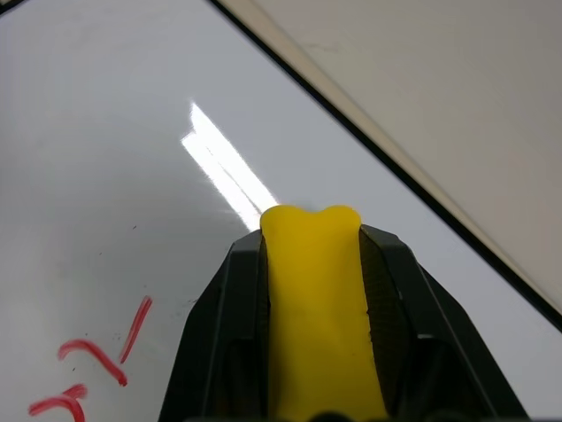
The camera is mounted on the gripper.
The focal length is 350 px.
Relative to the camera, the eraser at pixel (316,299) sits at a depth of 8.7 cm.
The estimated distance from the drawings at pixel (101,355) to the eraser at pixel (316,299) is 7.6 cm.
Subtracting the depth of the point at (347,324) from that of the point at (458,226) gives 3.5 cm.
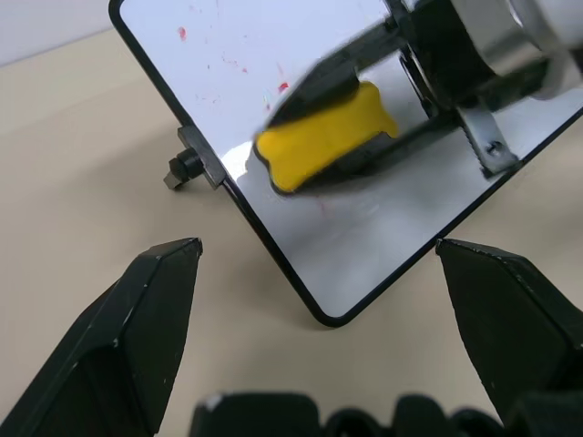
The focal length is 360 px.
Relative to the camera, the eraser at pixel (324,136) sits at a depth of 16.4 cm.
The estimated distance from the whiteboard at pixel (364,227) to the eraser at pixel (324,136) is 5.5 cm.
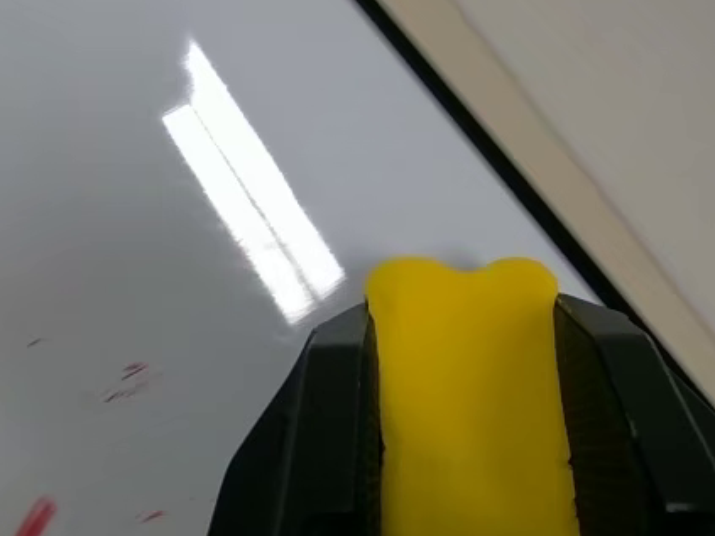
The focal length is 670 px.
Relative to the camera, the eraser at pixel (465,489) sits at a depth of 8.1 cm.
The estimated distance from the point at (435,288) to the eraser at pixel (465,489) is 2.8 cm.
